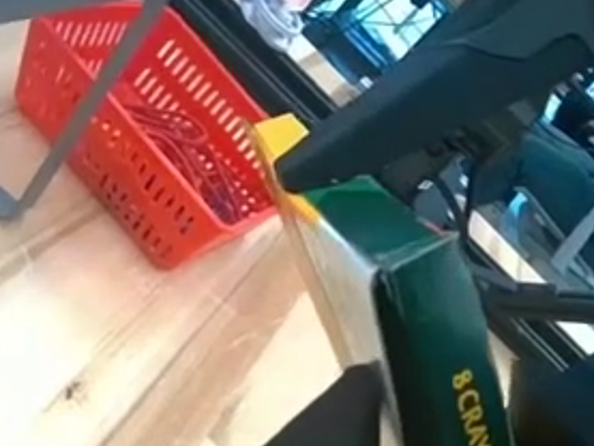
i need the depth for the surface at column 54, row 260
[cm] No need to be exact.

34 centimetres, roughly.

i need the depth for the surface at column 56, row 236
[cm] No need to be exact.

35 centimetres, roughly.

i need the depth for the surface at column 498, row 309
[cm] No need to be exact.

59 centimetres, roughly.

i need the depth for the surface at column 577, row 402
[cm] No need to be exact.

8 centimetres, roughly.

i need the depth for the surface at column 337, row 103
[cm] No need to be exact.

66 centimetres, roughly.

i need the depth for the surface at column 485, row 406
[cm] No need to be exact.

8 centimetres, roughly.

